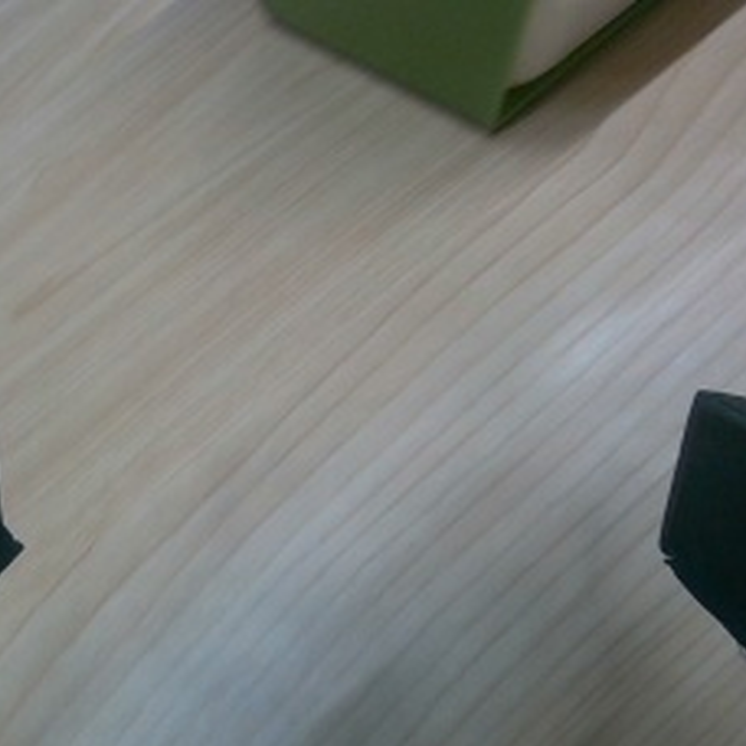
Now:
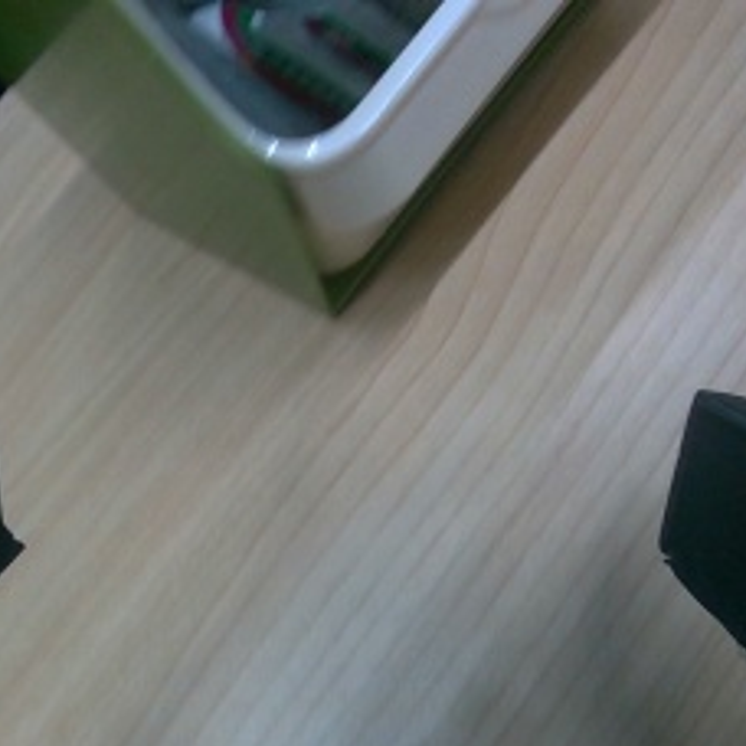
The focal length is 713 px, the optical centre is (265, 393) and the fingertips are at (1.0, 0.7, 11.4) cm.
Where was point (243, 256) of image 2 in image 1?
[396, 69]
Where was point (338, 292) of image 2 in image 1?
[509, 106]
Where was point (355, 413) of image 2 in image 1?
[504, 220]
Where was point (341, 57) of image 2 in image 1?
out of view
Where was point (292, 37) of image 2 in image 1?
out of view
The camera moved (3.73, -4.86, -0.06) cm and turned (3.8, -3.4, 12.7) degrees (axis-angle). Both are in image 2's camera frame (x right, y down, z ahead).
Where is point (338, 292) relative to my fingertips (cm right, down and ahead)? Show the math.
Match in image 1: (509, 106)
Lens distortion: small
Corrected for the turn = (509, 106) rotated by (-3.8, 3.4, -12.7) degrees = (486, 104)
Disparity in y = 104 − 292 = -188 px
Pixels from centre = 104 − 393 = -289 px
Depth = (focal length × move down − pixels from centre × move ahead) ÷ disparity = (713 × (-4.86) − (-289) × (-0.06)) ÷ (-188) = (-3465.18 − 17.34) ÷ (-188) = -3482.52 ÷ (-188) = 18.5 cm
Right of the camera = (x − centre x) × depth ÷ focal length = (338 − 265) × 18.5 ÷ 713 = 1.9 cm
Down from the camera = (y − centre y) × depth ÷ focal length = (292 − 393) × 18.5 ÷ 713 = -2.6 cm
Offset = (right, down, depth) − fingertips = (1.9, -2.6, 18.5) − (1.0, 0.7, 11.4) = (0.9, -3.3, 7.1) cm
Is that point where the fingertips would close? no
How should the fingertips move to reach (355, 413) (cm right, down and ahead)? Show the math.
Match in image 1: (504, 220)
Lens distortion: small
Corrected for the turn = (504, 220) rotated by (-3.8, 3.4, -12.7) degrees = (508, 213)
Disparity in y = 213 − 413 = -200 px
Pixels from centre = 213 − 393 = -180 px
Depth = (focal length × move down − pixels from centre × move ahead) ÷ disparity = (713 × (-4.86) − (-180) × (-0.06)) ÷ (-200) = (-3465.18 − 10.8) ÷ (-200) = -3475.98 ÷ (-200) = 17.4 cm
Right of the camera = (x − centre x) × depth ÷ focal length = (355 − 265) × 17.4 ÷ 713 = 2.2 cm
Down from the camera = (y − centre y) × depth ÷ focal length = (413 − 393) × 17.4 ÷ 713 = 0.5 cm
Offset = (right, down, depth) − fingertips = (2.2, 0.5, 17.4) − (1.0, 0.7, 11.4) = (1.2, -0.2, 6.0) cm
Is that point where the fingertips would close? no
